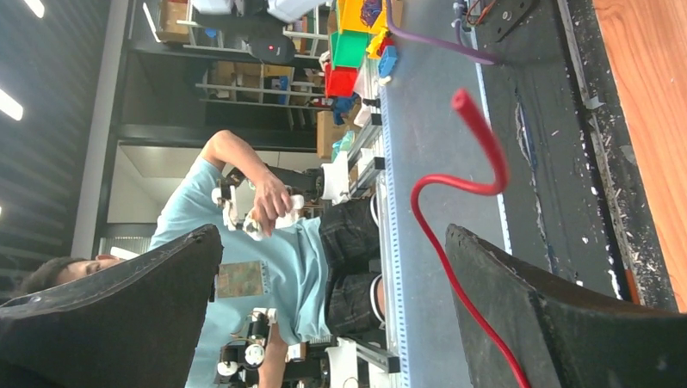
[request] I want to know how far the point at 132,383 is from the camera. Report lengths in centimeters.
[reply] 9.0 cm.
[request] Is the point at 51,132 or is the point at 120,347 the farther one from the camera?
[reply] The point at 51,132.
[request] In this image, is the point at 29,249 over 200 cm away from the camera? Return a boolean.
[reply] True
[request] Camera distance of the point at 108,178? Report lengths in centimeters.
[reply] 387.9 cm.
